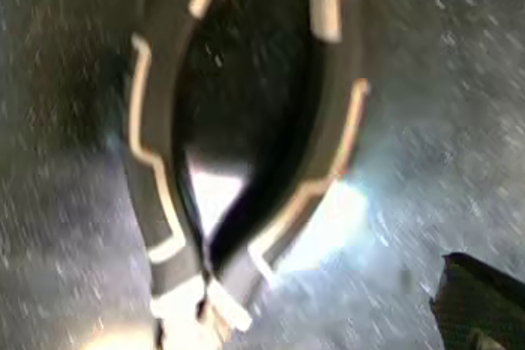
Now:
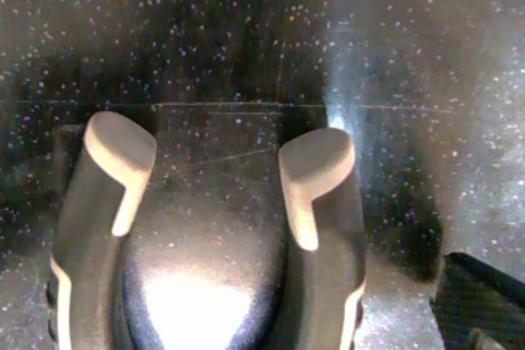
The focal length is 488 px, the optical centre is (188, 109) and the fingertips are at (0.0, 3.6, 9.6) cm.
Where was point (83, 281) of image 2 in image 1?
[161, 44]
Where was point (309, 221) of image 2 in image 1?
[336, 17]
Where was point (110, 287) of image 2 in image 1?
[181, 57]
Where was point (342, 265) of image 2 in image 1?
[354, 57]
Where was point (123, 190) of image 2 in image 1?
out of view
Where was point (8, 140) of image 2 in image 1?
out of view
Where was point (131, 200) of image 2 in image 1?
out of view
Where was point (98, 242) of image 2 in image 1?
[177, 15]
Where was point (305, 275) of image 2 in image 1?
[326, 66]
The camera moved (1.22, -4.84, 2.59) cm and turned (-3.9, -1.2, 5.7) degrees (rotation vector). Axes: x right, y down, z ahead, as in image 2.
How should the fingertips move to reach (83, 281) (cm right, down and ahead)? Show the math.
In image 1: (161, 44)
Lens distortion: small
Corrected for the turn = (161, 44) rotated by (3.9, 1.2, -5.7) degrees = (163, 13)
Disparity in y = 13 − 281 = -268 px
Pixels from centre = 13 − 109 = -96 px
Depth = (focal length × move down − pixels from centre × move ahead) / disparity = (488 × (-4.84) − (-96) × 2.59) / (-268) = (-2361.92 − (-248.64)) / (-268) = -2113.28 / (-268) = 7.9 cm
Right of the camera = (x − centre x) × depth / focal length = (83 − 188) × 7.9 / 488 = -1.7 cm
Down from the camera = (y − centre y) × depth / focal length = (281 − 109) × 7.9 / 488 = 2.8 cm
From the fingertips = (right, down, depth) − fingertips = (-1.7, 2.8, 7.9) − (0.0, 3.6, 9.6) = (-1.7, -0.8, -1.7) cm
Would closing now pinch that exact spot? maybe
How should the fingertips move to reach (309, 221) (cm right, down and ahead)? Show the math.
In image 1: (336, 17)
Lens distortion: small
Corrected for the turn = (336, 17) rotated by (3.9, 1.2, -5.7) degrees = (338, -34)
Disparity in y = -34 − 221 = -255 px
Pixels from centre = -34 − 109 = -143 px
Depth = (focal length × move down − pixels from centre × move ahead) / disparity = (488 × (-4.84) − (-143) × 2.59) / (-255) = (-2361.92 − (-370.37)) / (-255) = -1991.55 / (-255) = 7.8 cm
Right of the camera = (x − centre x) × depth / focal length = (309 − 188) × 7.8 / 488 = 1.9 cm
Down from the camera = (y − centre y) × depth / focal length = (221 − 109) × 7.8 / 488 = 1.8 cm
From the fingertips = (right, down, depth) − fingertips = (1.9, 1.8, 7.8) − (0.0, 3.6, 9.6) = (1.9, -1.8, -1.8) cm
Would closing now pinch that exact spot? no
